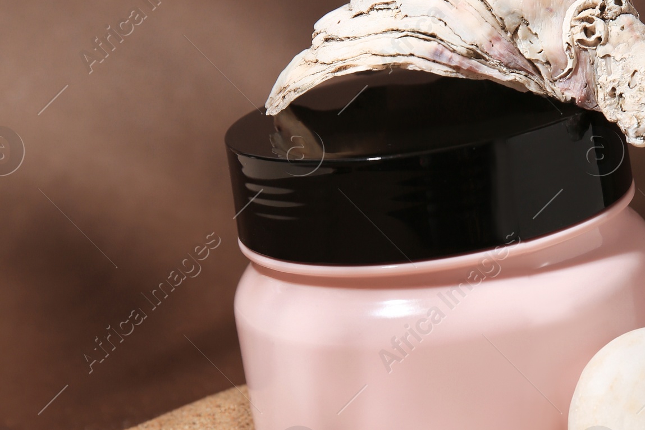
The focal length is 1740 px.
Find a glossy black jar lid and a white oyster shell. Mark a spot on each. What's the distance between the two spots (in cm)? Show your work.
Glossy black jar lid: at (419, 169), depth ~ 36.0 cm
White oyster shell: at (495, 22), depth ~ 38.3 cm
Gap in the image plane ~ 3.8 cm
Depth gap = 38.3 - 36.0 = 2.3 cm
Distance = sqrt(gap in the image plane**2 + depth gap**2) = sqrt(3.8**2 + 2.3**2) = 4.4 cm
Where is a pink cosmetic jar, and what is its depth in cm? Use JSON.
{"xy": [431, 282], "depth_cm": 37.0}
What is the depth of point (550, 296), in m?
0.373
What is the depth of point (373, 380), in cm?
37.3
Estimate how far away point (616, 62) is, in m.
0.379
